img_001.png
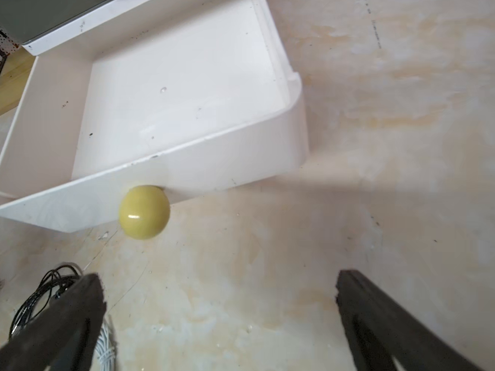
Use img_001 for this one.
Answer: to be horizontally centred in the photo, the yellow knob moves right.
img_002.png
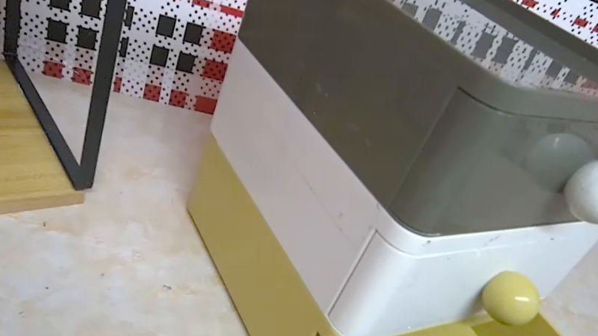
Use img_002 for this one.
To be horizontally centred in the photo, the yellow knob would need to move left.
